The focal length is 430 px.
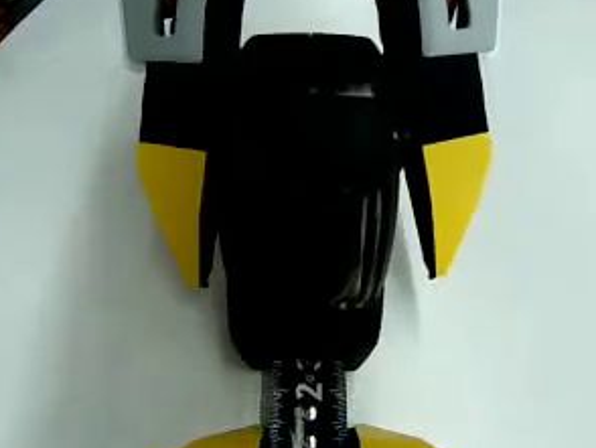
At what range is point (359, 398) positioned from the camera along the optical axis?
0.432ft

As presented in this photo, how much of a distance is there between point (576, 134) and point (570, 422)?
0.172 m

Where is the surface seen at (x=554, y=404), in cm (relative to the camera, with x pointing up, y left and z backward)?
(-6.5, -9.2, -12.4)

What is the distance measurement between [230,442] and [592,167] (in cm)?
22.5

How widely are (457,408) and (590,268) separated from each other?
0.306 feet

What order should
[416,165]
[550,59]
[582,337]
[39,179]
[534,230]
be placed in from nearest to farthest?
[416,165] < [582,337] < [534,230] < [39,179] < [550,59]

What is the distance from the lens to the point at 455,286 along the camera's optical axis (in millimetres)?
156

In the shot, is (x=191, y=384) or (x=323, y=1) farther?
(x=323, y=1)

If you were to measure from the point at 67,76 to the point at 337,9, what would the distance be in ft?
0.682

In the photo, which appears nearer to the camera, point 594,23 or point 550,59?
point 550,59

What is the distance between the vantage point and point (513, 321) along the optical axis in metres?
0.146

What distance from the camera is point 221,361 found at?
14.0 centimetres

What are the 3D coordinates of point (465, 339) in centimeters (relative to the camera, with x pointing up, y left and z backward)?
(-4.2, -6.0, -14.3)

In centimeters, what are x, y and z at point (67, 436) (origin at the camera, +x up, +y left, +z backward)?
(-7.4, 8.1, -12.1)

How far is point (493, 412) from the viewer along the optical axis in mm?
125

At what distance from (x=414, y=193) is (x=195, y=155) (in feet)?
0.209

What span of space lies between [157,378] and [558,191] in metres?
0.198

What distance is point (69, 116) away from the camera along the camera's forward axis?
0.230 metres

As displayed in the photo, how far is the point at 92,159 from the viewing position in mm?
205

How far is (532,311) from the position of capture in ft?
0.485

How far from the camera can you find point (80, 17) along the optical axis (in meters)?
0.328

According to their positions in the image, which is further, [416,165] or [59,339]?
[59,339]

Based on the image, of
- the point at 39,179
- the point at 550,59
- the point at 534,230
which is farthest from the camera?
the point at 550,59
